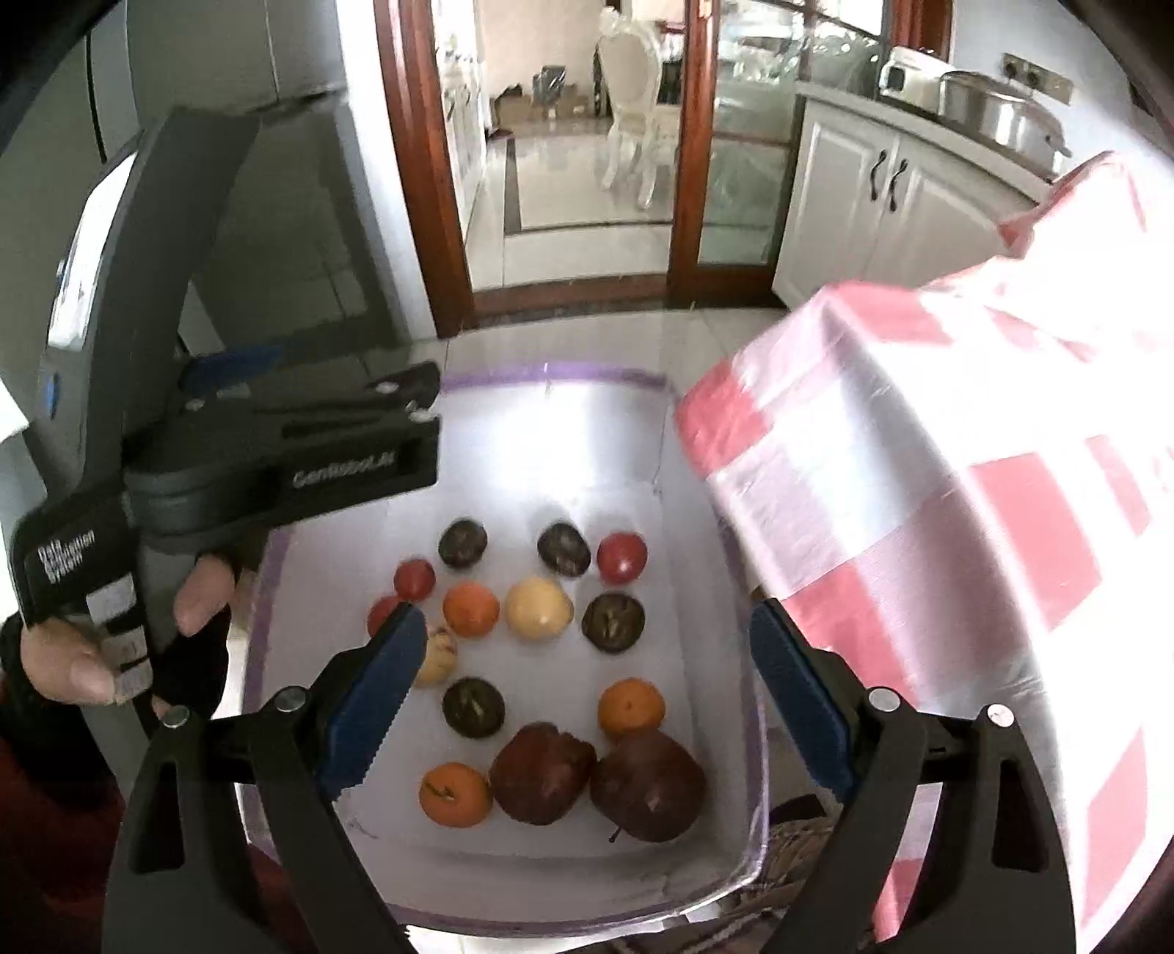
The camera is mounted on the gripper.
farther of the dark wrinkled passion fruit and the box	The dark wrinkled passion fruit.
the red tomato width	4 cm.
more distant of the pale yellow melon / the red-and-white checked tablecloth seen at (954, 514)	The pale yellow melon.
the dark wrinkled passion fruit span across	4 cm.
